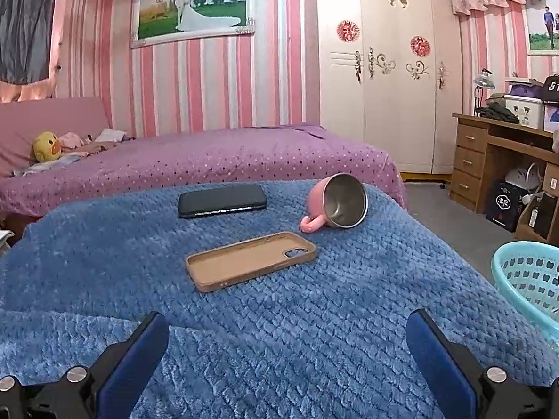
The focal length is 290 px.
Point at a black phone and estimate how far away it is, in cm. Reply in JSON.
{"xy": [222, 205], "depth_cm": 47.9}
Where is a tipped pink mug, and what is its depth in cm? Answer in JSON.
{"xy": [337, 208], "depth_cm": 45.4}
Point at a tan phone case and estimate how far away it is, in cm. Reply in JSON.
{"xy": [250, 260], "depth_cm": 34.1}
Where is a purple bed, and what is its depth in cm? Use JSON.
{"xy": [201, 163], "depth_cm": 109.6}
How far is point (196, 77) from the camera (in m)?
2.606
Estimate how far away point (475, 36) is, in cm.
194.7
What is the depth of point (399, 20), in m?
2.047
